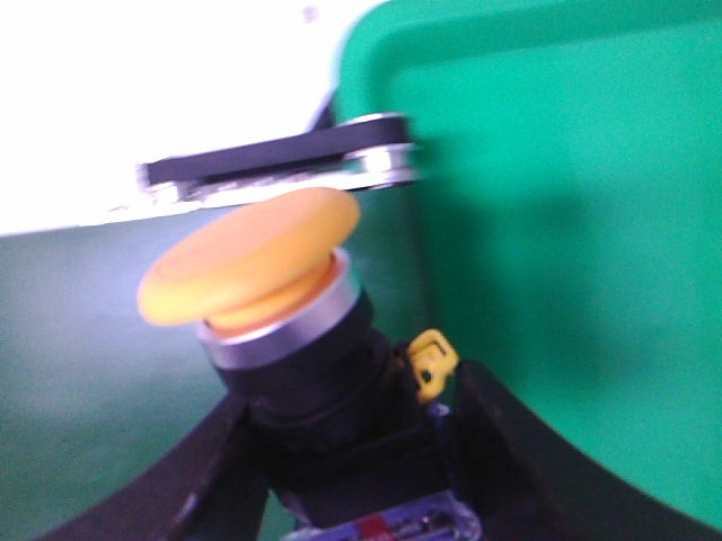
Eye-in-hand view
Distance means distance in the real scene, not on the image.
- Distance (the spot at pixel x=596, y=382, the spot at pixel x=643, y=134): 11.9 cm
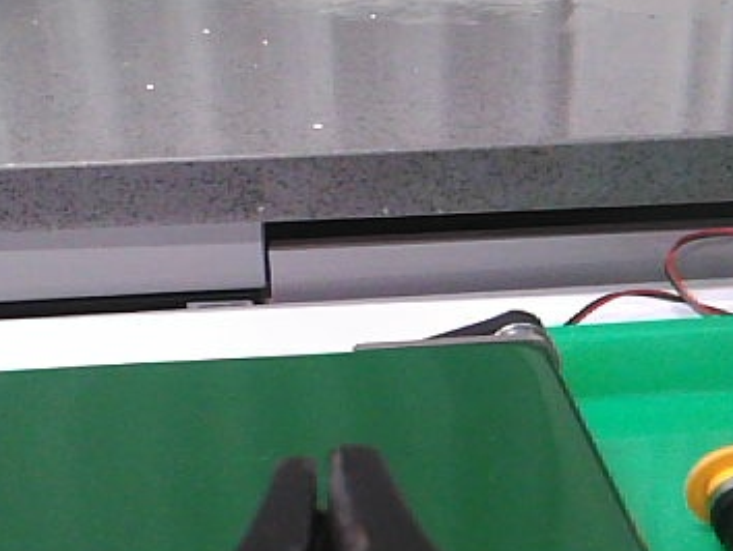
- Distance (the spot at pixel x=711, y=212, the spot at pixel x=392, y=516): 52.4 cm
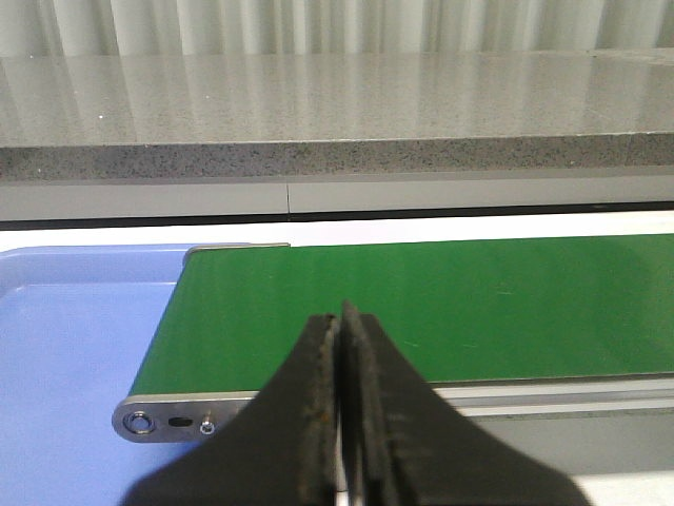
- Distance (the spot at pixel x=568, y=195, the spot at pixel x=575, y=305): 31.2 cm
